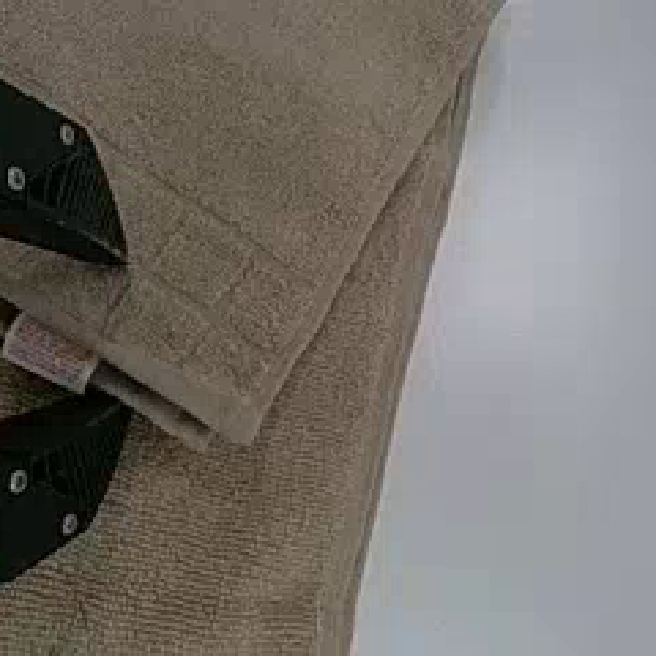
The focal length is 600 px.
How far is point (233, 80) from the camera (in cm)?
22.6
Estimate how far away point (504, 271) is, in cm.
27.9
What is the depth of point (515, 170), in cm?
29.9
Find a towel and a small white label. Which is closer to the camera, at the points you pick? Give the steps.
Towel: at (258, 105), depth ≈ 22.8 cm
Small white label: at (36, 348), depth ≈ 18.0 cm
Compare the depths: 18.0 < 22.8
Closer to the camera: small white label
